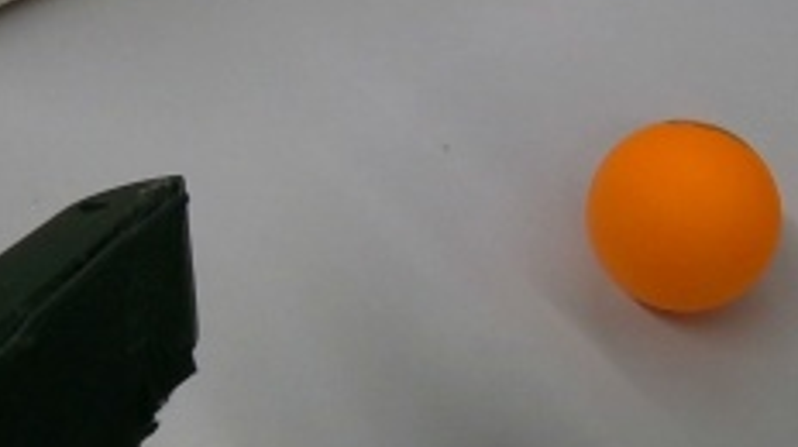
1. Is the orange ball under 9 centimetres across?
Yes.
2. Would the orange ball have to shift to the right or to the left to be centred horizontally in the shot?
Left.
